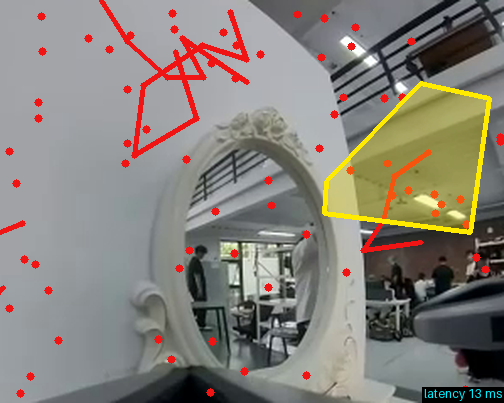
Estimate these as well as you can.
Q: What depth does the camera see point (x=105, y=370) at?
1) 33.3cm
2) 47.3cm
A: 1
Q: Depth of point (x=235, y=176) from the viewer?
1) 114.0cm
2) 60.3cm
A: 2
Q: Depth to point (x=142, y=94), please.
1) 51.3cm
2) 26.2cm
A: 1
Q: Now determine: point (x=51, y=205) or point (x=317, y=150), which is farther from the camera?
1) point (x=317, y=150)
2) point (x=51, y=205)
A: 1
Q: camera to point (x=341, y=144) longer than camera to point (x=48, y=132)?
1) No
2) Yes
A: 2
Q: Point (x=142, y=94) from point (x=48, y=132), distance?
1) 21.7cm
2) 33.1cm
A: 1
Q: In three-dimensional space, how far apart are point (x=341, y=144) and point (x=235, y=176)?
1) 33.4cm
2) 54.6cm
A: 2
